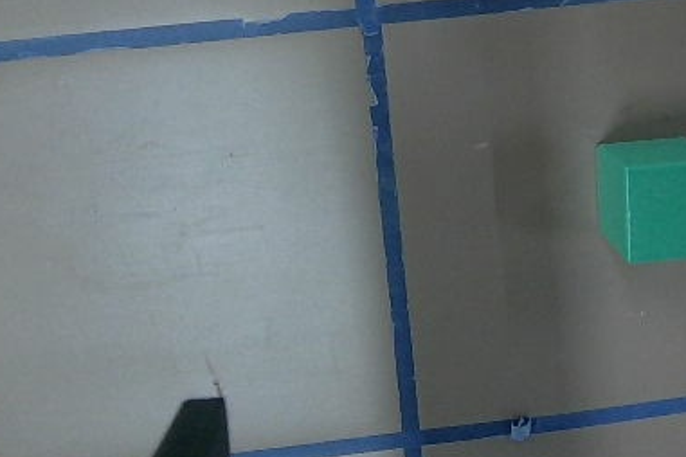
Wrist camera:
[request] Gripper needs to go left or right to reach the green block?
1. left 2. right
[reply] 2.
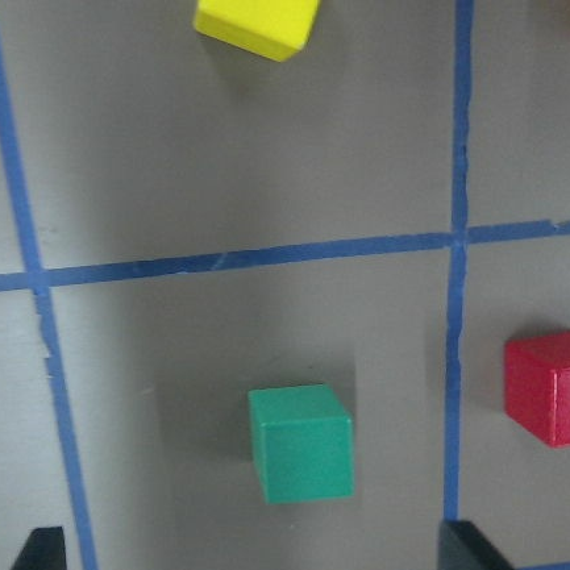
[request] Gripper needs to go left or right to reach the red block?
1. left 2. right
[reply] 2.
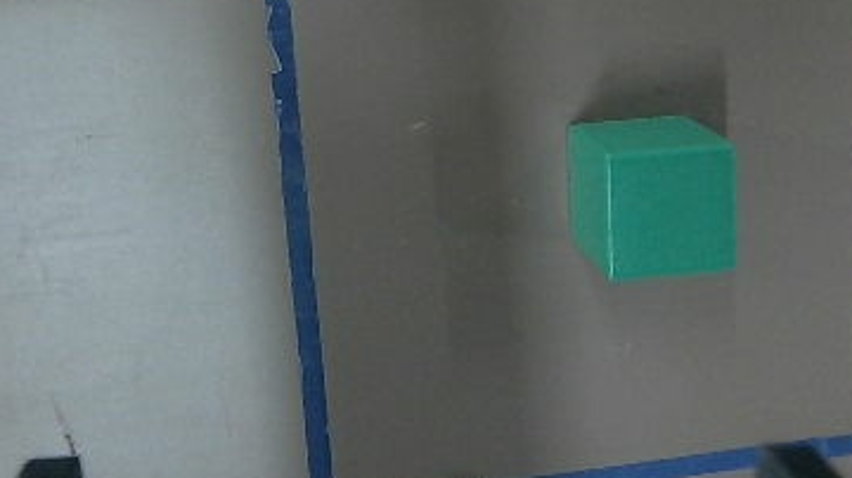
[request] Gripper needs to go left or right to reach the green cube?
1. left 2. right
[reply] 2.
